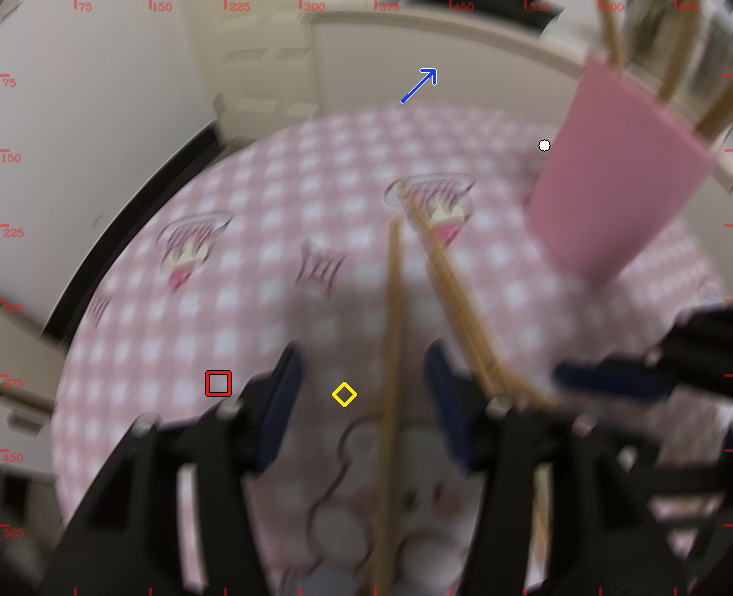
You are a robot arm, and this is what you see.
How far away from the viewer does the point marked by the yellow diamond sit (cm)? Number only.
12.3

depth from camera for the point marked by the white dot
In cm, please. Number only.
20.0

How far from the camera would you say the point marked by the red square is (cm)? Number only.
12.4

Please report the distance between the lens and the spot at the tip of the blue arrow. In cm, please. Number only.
30.3

